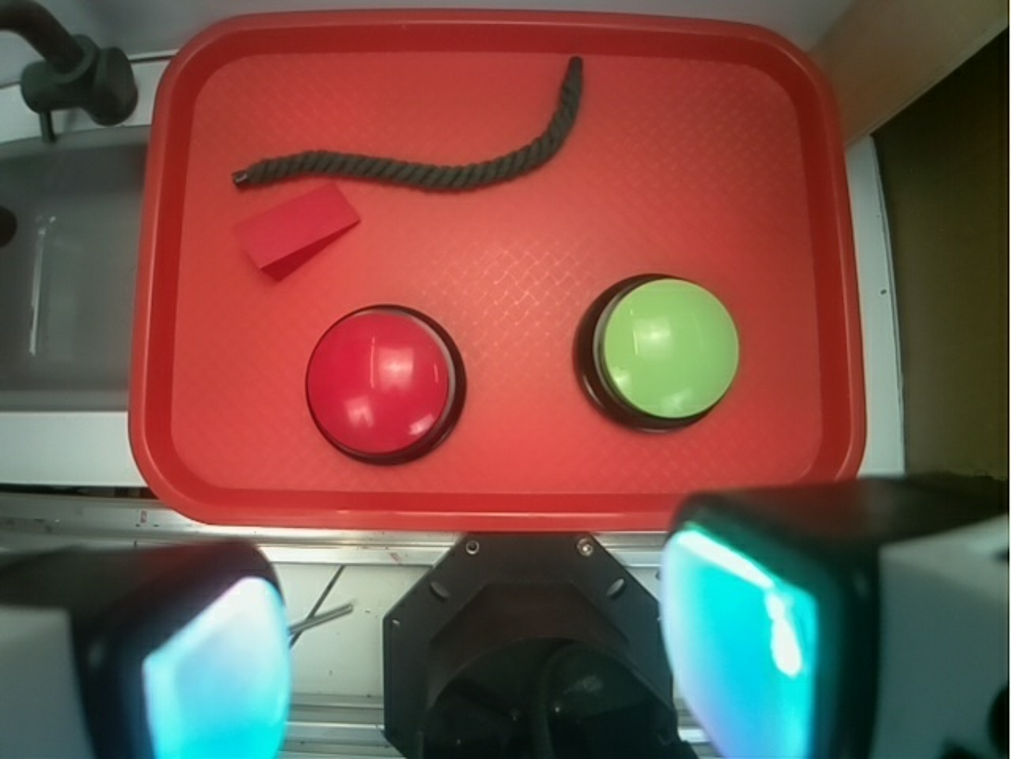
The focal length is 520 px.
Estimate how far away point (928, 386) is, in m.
0.29
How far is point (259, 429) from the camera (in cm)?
29.2
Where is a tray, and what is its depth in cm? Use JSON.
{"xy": [506, 489], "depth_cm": 29.2}
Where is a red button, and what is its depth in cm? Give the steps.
Location: (383, 378)
Opposite edges: (384, 305), (384, 464)
Span in the image = 464 - 305 = 159 px
Actual span ≈ 8.5 cm
Depth = focal length · actual span / span in the image = 520 · 8.5 / 159 = 27.8 cm
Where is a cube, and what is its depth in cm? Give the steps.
Location: (296, 228)
Opposite edges: (249, 258), (344, 195)
Span in the image = √((344 - 249)² + (258 - 195)²) = 114 px
Actual span ≈ 6.5 cm
Depth = focal length · actual span / span in the image = 520 · 6.5 / 114 = 29.6 cm
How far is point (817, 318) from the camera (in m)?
0.30
